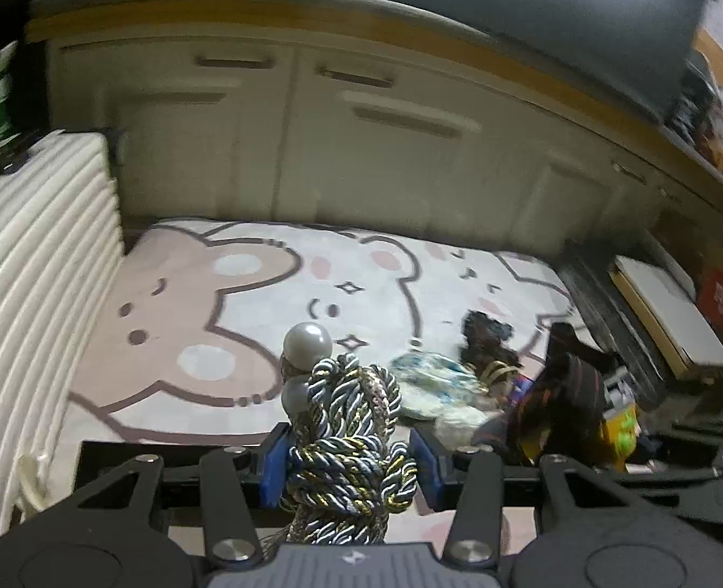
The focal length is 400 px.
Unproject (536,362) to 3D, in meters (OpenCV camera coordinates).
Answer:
(0.244, 0.091, 0.517)

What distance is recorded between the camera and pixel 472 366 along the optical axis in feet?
1.485

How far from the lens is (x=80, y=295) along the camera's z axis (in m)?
0.371

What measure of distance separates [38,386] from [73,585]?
13.91 inches

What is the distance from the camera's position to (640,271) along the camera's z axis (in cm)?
60.1

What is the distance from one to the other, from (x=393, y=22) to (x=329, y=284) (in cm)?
36.2

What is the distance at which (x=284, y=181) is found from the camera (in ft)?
1.957

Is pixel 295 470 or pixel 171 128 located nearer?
pixel 295 470

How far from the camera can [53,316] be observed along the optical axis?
12.28 inches

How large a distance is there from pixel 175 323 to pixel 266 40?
0.382 metres

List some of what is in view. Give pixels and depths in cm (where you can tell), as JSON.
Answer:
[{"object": "black open box", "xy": [111, 455], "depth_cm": 25.3}, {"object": "white ribbed suitcase", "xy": [3, 323]}, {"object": "pale crumpled bag", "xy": [435, 383], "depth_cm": 40.2}]

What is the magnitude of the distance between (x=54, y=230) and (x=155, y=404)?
0.201 m

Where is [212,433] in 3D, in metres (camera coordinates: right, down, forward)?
(-0.138, 0.127, 0.340)

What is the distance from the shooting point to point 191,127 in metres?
0.508

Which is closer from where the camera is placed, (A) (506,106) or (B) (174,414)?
(B) (174,414)

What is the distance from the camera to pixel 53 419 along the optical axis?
30.1cm

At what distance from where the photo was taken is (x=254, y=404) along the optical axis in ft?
1.225

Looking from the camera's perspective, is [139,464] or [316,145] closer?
[139,464]
